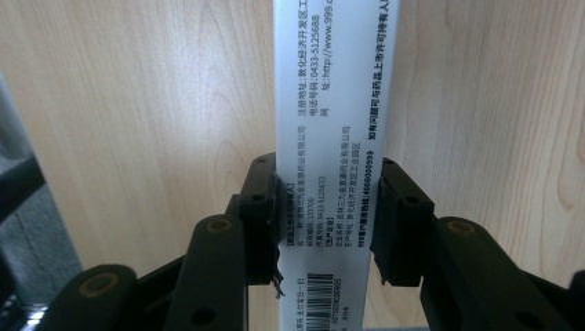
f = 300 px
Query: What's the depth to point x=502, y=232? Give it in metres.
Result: 0.211
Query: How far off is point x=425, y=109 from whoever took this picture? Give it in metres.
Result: 0.178
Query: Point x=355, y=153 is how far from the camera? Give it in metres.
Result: 0.082
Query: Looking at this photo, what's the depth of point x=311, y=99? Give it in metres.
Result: 0.077
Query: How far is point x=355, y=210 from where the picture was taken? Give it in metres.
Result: 0.088
